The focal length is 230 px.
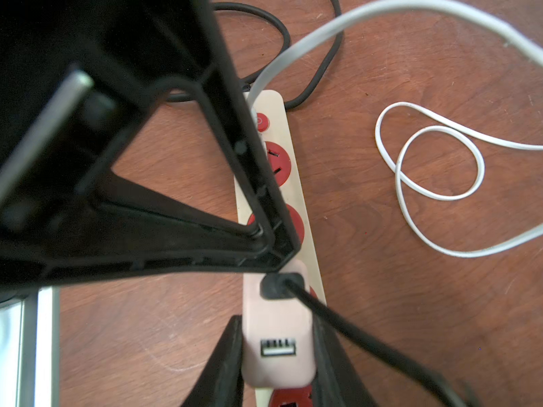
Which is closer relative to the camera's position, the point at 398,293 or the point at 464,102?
the point at 398,293

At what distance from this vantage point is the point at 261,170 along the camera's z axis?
6.1 centimetres

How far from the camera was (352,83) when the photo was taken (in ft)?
0.71

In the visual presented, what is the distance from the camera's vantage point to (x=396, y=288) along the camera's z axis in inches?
6.10

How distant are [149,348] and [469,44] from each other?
391 mm

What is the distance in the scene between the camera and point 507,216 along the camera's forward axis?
17.2 centimetres

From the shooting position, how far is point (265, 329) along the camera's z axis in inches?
3.12

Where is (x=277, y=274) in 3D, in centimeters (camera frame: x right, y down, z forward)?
(0.2, 2.5, 8.7)

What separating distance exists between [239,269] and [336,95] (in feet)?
0.62

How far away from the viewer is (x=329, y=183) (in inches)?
7.14

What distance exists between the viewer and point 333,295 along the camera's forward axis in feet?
0.50

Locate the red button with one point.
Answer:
[261, 121]

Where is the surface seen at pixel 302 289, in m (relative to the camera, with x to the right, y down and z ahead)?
(0.011, 0.029, 0.083)

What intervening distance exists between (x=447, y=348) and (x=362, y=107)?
183 mm

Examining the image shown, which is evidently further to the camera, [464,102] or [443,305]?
[464,102]

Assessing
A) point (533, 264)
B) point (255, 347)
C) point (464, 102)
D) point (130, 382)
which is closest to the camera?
point (255, 347)

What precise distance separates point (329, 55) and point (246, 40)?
0.09 meters

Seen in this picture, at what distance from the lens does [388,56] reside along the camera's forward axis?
229 millimetres
